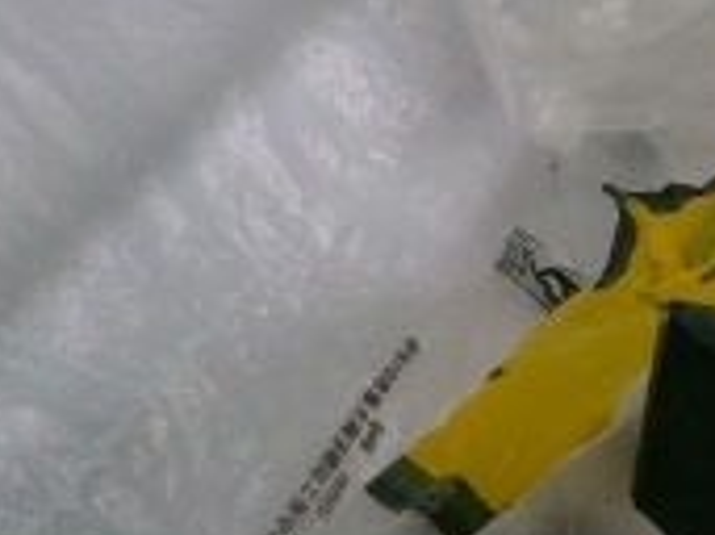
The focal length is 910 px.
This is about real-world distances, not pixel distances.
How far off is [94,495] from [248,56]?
9.9cm

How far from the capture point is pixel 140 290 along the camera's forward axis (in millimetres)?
166

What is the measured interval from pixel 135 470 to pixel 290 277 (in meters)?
0.05

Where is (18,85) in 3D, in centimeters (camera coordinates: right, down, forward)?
(-6.7, -3.6, 17.2)

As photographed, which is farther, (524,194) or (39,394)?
(524,194)

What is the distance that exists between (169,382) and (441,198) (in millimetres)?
73

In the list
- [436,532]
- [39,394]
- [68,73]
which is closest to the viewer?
[436,532]

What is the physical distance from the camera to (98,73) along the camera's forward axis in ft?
0.59

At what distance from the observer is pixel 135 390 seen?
0.16m

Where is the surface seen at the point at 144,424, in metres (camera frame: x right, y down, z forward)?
(-0.038, 0.028, 0.157)

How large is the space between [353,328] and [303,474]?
3.1 centimetres

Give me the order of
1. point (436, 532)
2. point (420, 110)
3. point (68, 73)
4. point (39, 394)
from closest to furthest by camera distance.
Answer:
1. point (436, 532)
2. point (39, 394)
3. point (68, 73)
4. point (420, 110)

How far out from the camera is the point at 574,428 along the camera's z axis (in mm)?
105

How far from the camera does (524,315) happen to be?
0.641 ft

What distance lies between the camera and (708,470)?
0.308 ft

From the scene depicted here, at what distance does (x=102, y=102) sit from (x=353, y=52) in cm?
6.0

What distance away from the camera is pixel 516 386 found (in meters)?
0.11

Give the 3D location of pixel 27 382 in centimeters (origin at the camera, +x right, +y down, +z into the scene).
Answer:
(-5.8, 2.0, 15.1)

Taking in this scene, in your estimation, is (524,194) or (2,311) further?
(524,194)

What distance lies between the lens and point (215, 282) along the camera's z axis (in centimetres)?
17.3

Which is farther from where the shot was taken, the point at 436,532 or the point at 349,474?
the point at 349,474

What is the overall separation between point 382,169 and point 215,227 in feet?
0.13

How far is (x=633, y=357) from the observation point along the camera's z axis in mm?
112
